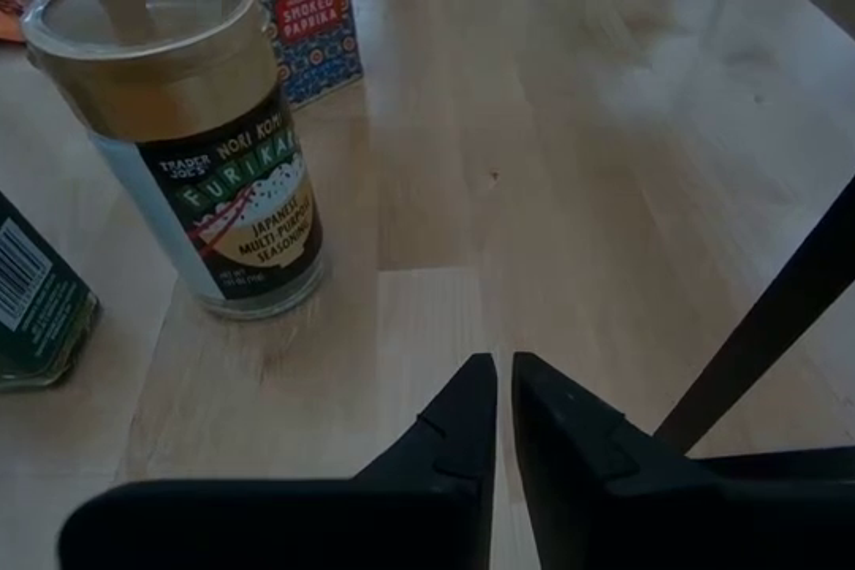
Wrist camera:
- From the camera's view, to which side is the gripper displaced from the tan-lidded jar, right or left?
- Right
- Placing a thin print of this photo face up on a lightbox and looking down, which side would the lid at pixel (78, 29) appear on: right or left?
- Left
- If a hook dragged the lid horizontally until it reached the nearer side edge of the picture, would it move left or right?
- Left
